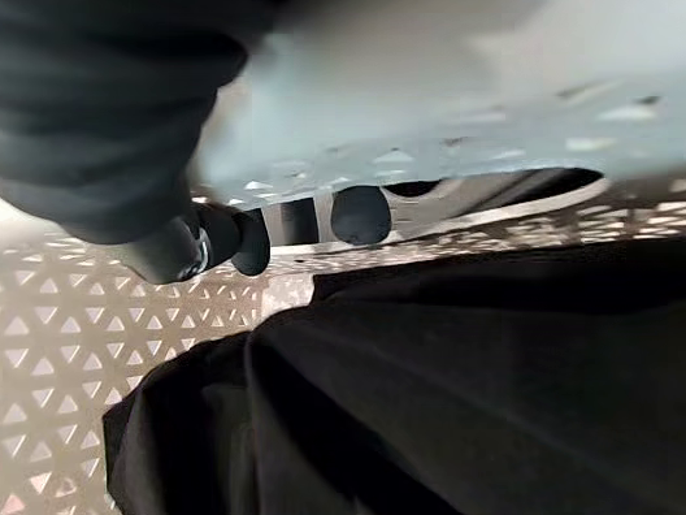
Q1. At what distance from the camera does pixel (498, 212) appear? Tell me briefly.
A1. The camera depth at pixel (498, 212) is 10.2 cm.

Q2. Work out how far pixel (491, 368) is from the camera's viewpoint. Tell me briefly.
A2. The range from the camera to pixel (491, 368) is 7.9 cm.

Q3. Which of pixel (107, 46) and pixel (573, 150) is the camera farther from? Answer in a sentence.
A3. Looking at pixel (107, 46) and pixel (573, 150), the one further back is pixel (573, 150).

Q4. Find the depth of pixel (526, 159). Tell me briefly.
A4. The z-distance from the camera to pixel (526, 159) is 7.9 cm.

Q5. From the camera, how far is pixel (377, 57)? Answer in a sentence.
A5. Seen from the camera, pixel (377, 57) lies at a depth of 6.1 cm.

Q6. Need depth of pixel (621, 481) from the camera. Tell me briefly.
A6. The depth of pixel (621, 481) is 6.7 cm.

